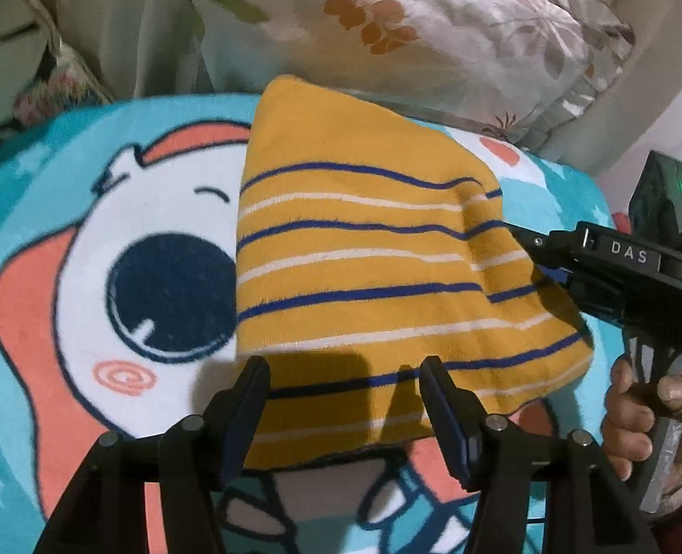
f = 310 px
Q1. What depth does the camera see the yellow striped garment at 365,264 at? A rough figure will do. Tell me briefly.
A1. The estimated depth of the yellow striped garment at 365,264 from the camera is 0.16 m.

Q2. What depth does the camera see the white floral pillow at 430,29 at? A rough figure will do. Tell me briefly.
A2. The estimated depth of the white floral pillow at 430,29 from the camera is 0.20 m.

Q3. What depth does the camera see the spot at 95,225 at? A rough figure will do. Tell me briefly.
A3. The estimated depth of the spot at 95,225 from the camera is 0.19 m.

